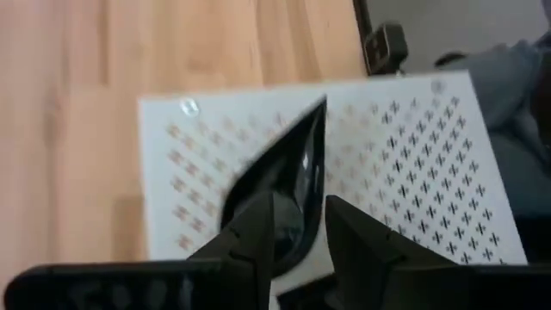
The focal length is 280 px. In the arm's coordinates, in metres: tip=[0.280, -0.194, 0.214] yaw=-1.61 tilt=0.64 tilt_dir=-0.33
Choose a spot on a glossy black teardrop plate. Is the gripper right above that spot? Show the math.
Glossy black teardrop plate: pixel (286, 172)
Spot straight below the gripper: (285, 212)
Offset right in the picture ≈ 0.000 m
Offset up in the picture ≈ 0.020 m
Picture right, in the arm's axes = (cos(yaw), sin(yaw)) = (cos(-1.61), sin(-1.61)) = (-0.039, -0.999)
Picture up, in the arm's axes = (-sin(yaw), cos(yaw)) = (0.999, -0.039)
Move = offset right × picture right + offset up × picture up = 0.000 × (-0.039, -0.999) + 0.020 × (0.999, -0.039) = (0.020, -0.001) m
Target = tip + move = (0.280, -0.194) + (0.020, -0.001) = (0.300, -0.195) m
Length of the move = √(0.020² + (-0.001)²) = 0.02002 m
Lined up (within 0.02 m)? 0.02002 ≥ 0.02, so no
